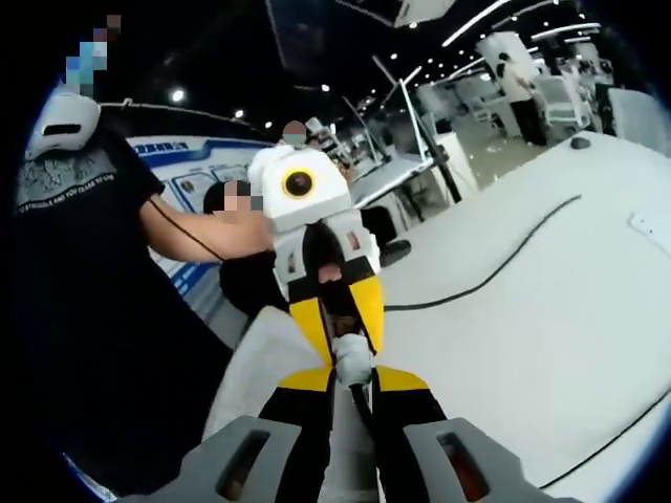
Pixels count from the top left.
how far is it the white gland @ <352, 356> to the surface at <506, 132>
444.5 centimetres.
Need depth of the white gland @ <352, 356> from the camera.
11.2 centimetres.
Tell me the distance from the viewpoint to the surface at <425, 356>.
28.4 centimetres.
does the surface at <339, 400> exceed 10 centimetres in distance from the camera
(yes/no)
Yes.
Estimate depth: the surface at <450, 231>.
49.7 centimetres.
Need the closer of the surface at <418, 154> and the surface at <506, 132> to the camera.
The surface at <418, 154>.
